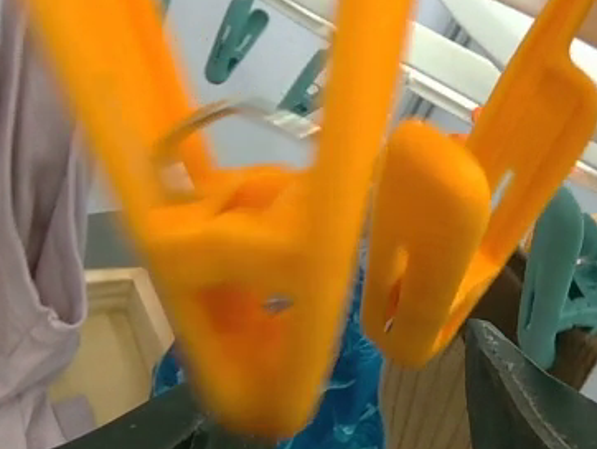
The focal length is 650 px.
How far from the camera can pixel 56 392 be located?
1.835 ft

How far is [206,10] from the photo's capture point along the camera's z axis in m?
0.68

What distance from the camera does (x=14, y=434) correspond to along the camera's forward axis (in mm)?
495

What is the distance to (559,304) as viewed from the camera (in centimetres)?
14.7

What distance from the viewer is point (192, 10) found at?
26.58 inches

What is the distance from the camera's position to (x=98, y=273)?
0.64m

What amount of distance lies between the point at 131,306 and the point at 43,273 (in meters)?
0.24

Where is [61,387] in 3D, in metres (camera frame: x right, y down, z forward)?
(-0.200, 0.139, 0.565)

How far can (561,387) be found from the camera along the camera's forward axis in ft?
0.32

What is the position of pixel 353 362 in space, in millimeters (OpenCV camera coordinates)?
(41, 100, 463)

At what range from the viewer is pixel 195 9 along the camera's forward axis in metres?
0.68

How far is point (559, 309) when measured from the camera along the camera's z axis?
147 millimetres

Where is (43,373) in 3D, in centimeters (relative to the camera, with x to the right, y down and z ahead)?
(-18.2, 10.8, 47.9)
